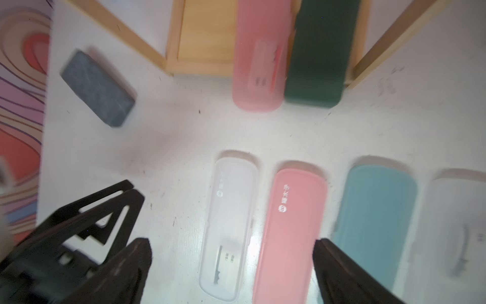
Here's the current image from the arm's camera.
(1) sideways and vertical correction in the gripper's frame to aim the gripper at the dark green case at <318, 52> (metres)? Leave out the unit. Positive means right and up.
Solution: (0.10, 0.10)
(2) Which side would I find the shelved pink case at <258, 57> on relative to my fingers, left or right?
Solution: right
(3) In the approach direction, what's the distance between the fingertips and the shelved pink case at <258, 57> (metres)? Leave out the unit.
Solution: 0.21
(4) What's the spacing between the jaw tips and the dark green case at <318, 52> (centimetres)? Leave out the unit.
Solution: 23
